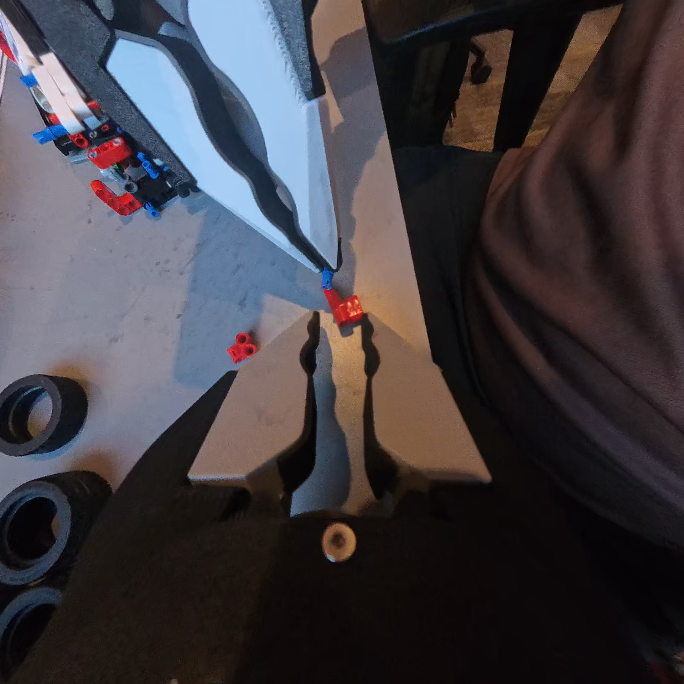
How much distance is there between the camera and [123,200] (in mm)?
189

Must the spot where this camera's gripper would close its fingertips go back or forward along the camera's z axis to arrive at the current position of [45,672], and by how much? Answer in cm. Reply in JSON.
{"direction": "back", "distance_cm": 11.2}

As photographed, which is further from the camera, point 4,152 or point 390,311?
point 4,152

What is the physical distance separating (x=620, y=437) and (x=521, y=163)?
0.237m

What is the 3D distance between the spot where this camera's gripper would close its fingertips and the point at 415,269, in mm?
142

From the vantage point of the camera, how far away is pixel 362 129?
0.651 ft

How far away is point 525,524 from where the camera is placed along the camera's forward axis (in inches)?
2.20

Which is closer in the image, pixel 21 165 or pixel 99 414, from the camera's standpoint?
pixel 99 414

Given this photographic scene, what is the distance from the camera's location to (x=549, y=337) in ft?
0.543

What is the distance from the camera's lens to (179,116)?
0.103m

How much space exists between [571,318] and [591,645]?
152mm

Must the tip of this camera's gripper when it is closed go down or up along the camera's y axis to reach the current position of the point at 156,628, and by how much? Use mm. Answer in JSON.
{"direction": "down", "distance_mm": 56}

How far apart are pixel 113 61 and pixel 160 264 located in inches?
4.23

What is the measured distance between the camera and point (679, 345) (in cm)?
11.9

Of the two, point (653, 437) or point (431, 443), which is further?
point (653, 437)

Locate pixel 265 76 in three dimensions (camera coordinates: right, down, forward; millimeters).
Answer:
(-24, -81, 88)

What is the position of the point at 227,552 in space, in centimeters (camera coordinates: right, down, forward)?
(-1.9, 3.6, 4.9)

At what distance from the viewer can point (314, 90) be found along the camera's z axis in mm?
90

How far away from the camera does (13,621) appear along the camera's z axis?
0.121 m

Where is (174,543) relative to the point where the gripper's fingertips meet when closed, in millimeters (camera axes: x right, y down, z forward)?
(-31, 52, -99)

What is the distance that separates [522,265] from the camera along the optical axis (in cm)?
17.8

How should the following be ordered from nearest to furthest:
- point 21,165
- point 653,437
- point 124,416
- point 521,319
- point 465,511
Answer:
1. point 465,511
2. point 653,437
3. point 124,416
4. point 521,319
5. point 21,165

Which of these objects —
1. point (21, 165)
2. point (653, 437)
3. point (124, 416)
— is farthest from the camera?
point (21, 165)

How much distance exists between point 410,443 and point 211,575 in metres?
0.047

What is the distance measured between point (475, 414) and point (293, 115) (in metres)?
0.108

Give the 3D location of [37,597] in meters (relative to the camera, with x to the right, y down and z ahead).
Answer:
(-0.129, 0.108, 0.121)
